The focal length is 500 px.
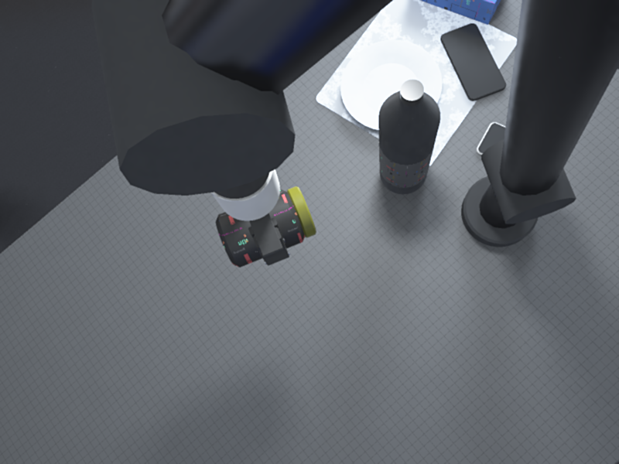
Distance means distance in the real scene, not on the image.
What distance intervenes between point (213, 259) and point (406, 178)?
0.394 metres

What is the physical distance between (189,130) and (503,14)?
0.945 metres

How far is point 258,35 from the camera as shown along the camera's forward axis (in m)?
0.221

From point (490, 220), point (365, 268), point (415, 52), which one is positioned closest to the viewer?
point (490, 220)

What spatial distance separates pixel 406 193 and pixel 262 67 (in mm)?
719

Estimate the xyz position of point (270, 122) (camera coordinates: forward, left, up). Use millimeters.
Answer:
(252, 20, 55)

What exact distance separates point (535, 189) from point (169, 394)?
70.2cm

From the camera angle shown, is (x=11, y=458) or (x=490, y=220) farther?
(x=11, y=458)

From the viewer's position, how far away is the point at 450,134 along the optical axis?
94.2cm

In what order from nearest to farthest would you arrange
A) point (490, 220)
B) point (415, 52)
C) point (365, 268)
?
point (490, 220) < point (365, 268) < point (415, 52)

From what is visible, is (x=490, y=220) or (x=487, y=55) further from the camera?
(x=487, y=55)

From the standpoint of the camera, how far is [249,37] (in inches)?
8.76

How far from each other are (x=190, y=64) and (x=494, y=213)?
667 millimetres

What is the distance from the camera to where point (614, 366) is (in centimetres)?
81.6

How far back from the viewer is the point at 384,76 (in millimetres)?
984

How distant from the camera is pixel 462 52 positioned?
0.967m

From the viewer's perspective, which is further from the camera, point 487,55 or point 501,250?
point 487,55

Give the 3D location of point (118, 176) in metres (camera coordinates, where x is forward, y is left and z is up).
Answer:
(1.027, 0.392, 0.114)

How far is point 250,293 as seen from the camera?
0.932m

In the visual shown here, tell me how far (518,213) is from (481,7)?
1.589 feet

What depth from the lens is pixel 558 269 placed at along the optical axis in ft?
2.830

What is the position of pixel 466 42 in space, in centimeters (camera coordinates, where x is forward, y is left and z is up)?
(97.0, -30.5, 36.8)

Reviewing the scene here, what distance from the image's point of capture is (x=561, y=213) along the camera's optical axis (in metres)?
0.883
